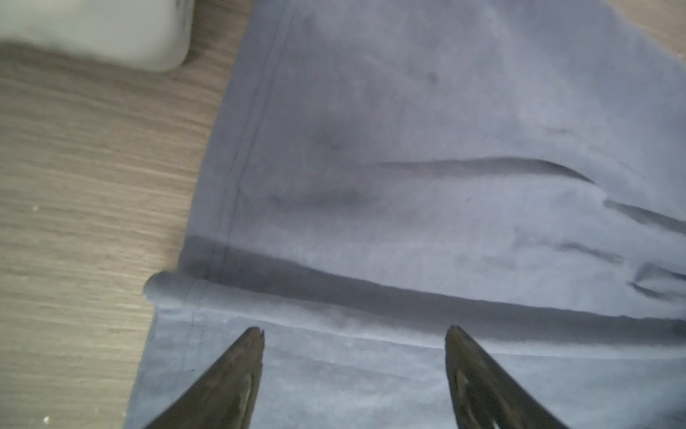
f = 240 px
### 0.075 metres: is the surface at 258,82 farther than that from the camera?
yes

